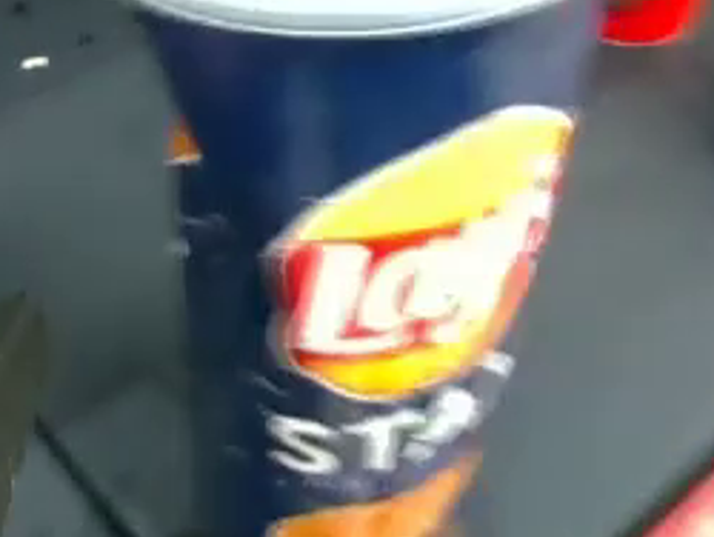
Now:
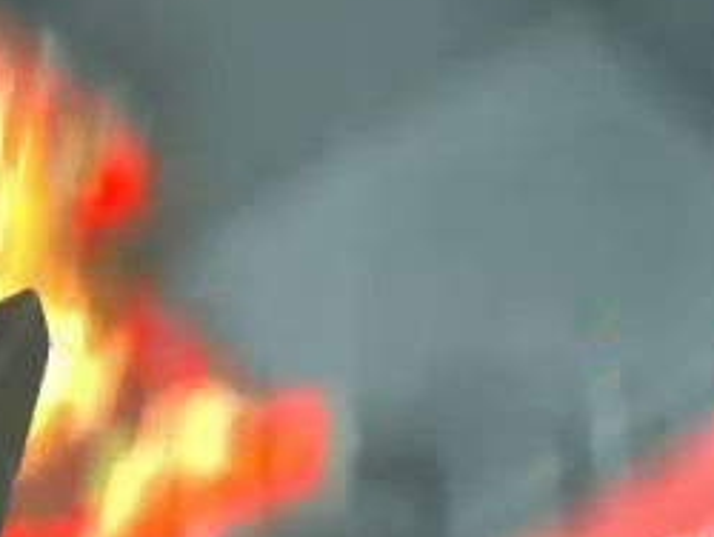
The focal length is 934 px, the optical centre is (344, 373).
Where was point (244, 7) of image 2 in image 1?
out of view
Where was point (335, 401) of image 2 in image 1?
out of view
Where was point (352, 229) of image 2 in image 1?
out of view
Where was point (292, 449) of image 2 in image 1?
out of view
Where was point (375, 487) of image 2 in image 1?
out of view
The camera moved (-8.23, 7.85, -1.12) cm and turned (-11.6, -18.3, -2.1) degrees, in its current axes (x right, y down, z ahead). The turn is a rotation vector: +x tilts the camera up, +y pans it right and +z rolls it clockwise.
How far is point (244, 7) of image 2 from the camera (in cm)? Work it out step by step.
Same point in image 1: out of view, so can't triangulate
Depth by eye ~ 36.2 cm
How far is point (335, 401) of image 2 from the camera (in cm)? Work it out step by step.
Same point in image 1: out of view, so can't triangulate
Depth by eye ~ 28.0 cm
